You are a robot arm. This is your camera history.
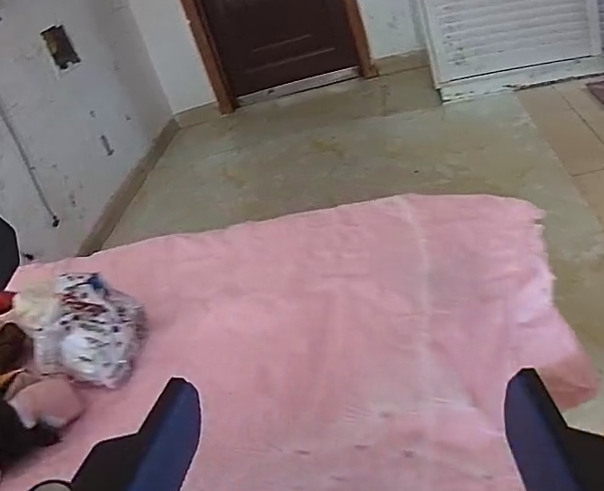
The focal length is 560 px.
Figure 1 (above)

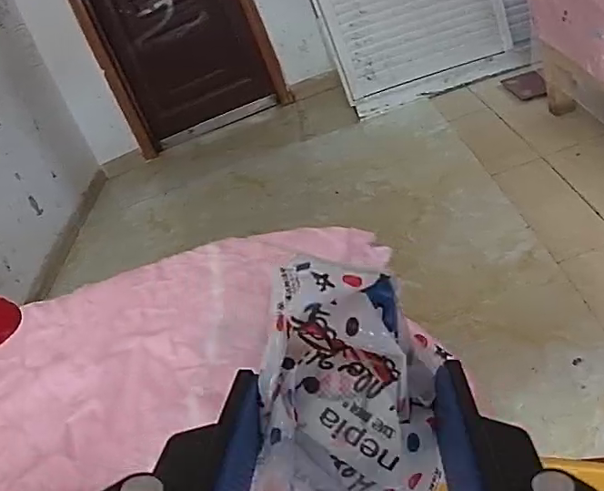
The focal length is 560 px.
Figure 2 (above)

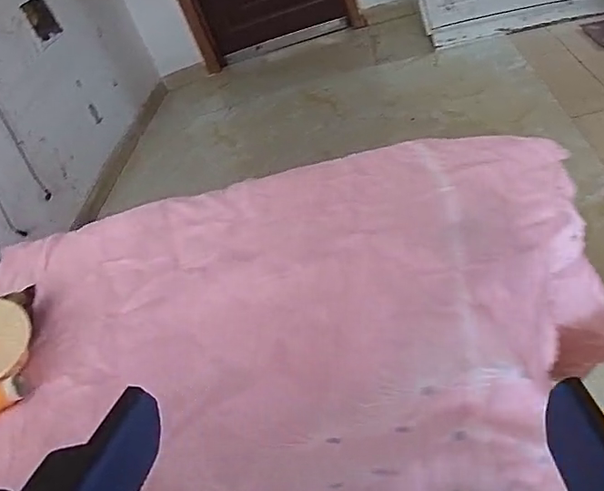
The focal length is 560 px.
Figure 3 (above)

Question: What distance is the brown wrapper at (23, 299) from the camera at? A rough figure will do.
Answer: 0.3m.

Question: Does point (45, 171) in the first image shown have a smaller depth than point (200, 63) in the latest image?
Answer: Yes.

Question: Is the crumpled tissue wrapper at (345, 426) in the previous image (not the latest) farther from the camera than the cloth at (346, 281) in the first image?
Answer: No.

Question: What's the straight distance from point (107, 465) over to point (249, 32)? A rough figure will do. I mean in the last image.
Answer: 3.0m.

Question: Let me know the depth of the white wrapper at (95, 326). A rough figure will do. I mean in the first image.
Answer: 0.3m.

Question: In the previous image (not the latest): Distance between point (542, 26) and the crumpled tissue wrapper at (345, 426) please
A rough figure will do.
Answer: 1.9m.

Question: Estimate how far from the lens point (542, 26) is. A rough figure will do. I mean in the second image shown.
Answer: 1.6m.

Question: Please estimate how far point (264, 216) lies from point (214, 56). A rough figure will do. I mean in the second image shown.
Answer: 1.3m.

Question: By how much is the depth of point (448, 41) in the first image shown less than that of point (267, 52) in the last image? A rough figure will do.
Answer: 0.7m.

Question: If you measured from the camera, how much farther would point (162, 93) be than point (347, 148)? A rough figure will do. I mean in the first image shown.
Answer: 0.8m.

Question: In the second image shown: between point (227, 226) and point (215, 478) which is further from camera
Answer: Point (227, 226).

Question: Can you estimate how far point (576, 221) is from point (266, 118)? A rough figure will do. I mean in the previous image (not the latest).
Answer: 1.9m.

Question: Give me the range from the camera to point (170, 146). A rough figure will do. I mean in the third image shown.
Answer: 2.4m.

